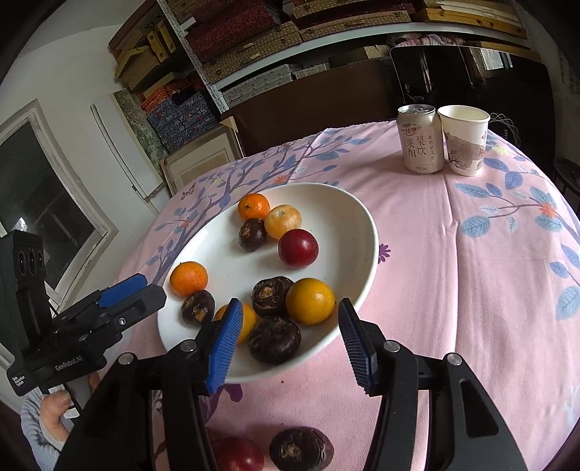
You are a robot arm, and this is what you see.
- how far is it the drink can seen at (421,138) to the red plum seen at (298,248)
- 0.213 m
- What's the 3D distance point (124,213) to the pink patterned tablecloth seen at (471,290)?
- 1.565 m
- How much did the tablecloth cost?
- The photo doesn't show what the tablecloth cost, so I can't tell.
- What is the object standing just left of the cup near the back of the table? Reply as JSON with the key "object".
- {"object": "drink can"}
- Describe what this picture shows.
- Black gripper fingers reach over a table with a pink floral cloth, where a white dish holds orange, red and dark round fruit-like items, with a can and a cup standing behind it and a second black gripper held by a hand at the left.
